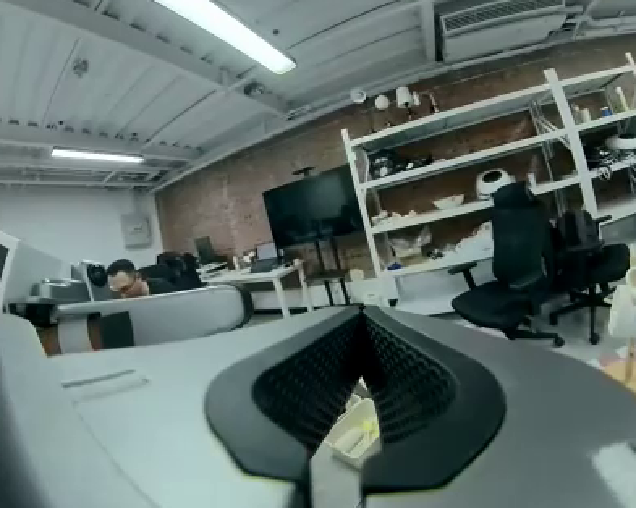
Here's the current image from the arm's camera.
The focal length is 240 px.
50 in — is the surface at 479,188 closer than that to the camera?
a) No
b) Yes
a)
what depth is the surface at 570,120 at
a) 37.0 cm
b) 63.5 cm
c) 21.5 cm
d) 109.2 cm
d)
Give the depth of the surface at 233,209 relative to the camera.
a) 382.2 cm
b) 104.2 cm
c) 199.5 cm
a)
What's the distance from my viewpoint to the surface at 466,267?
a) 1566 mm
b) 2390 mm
a)
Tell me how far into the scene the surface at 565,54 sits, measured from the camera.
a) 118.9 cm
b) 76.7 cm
a)
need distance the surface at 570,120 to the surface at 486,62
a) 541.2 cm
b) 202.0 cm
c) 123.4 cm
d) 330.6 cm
c)
